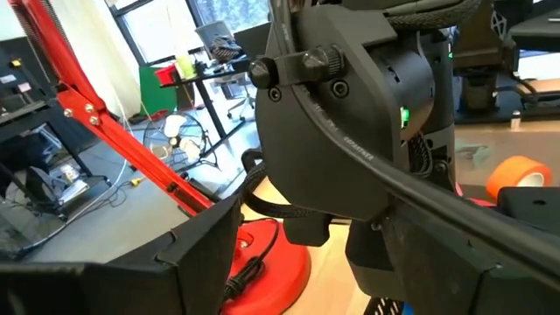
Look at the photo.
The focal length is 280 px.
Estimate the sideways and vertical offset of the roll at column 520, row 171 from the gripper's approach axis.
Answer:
24.4 cm to the right / 5.9 cm down
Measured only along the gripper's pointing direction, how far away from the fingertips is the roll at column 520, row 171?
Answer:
Approximately 18.3 cm
